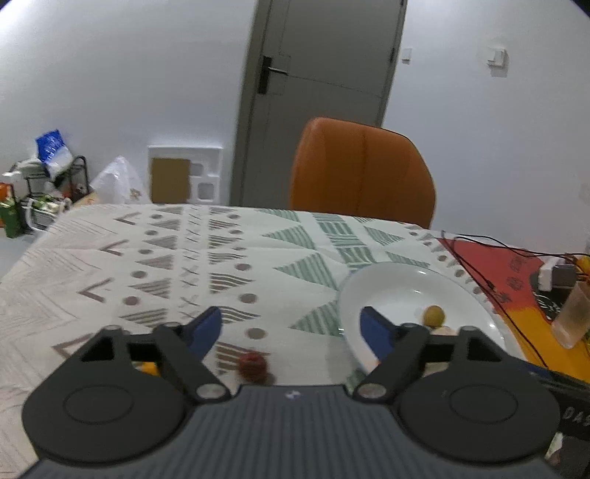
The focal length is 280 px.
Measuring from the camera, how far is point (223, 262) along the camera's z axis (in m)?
0.32

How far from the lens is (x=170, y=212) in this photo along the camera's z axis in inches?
16.30

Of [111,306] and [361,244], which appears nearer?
[111,306]

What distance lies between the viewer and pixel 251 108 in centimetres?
142.1

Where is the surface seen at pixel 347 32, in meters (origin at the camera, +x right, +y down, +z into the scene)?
(0.324, -1.258, 1.234)

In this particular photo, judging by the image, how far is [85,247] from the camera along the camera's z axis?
29.9 cm

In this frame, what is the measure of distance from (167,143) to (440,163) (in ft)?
4.87

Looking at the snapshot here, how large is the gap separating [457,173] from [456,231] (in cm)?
25.2

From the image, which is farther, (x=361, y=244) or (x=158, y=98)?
(x=158, y=98)

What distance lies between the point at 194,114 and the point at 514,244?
1.67m

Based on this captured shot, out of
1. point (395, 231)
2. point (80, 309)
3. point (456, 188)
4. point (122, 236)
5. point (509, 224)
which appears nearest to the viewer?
point (80, 309)

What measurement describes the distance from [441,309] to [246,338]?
0.22 metres

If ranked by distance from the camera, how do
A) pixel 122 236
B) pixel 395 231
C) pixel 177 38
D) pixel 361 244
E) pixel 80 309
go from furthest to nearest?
pixel 177 38 > pixel 395 231 > pixel 361 244 > pixel 122 236 > pixel 80 309

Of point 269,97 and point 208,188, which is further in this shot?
point 208,188

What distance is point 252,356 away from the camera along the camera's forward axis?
0.21 meters

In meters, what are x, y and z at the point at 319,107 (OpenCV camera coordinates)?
(0.164, -0.825, 1.481)

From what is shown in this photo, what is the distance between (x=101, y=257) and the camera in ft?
0.95

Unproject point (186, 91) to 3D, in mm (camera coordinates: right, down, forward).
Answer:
(-599, -876, 1293)

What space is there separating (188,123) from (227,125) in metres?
0.23

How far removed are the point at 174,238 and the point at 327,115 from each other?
1445 mm

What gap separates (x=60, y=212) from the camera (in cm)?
110.1

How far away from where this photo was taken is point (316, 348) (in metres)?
0.24

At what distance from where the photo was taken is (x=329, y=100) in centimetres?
146.3
